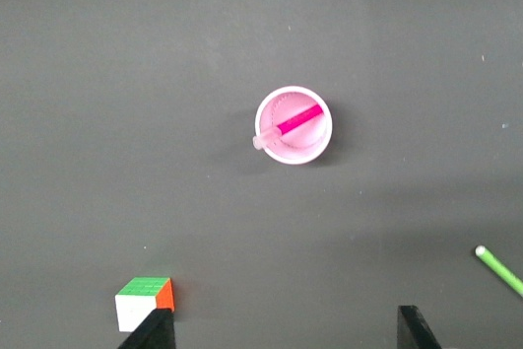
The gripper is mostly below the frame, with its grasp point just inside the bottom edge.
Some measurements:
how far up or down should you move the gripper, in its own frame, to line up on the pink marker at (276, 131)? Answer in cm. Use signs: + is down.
-10.3
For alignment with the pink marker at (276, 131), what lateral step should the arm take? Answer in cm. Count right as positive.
-3.2
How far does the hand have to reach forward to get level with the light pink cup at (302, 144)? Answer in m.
0.389
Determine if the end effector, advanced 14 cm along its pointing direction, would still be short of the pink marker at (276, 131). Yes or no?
Yes.
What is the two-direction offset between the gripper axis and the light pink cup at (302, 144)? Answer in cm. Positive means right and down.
(-0.2, -9.0)
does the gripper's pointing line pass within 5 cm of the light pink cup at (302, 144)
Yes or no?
No.
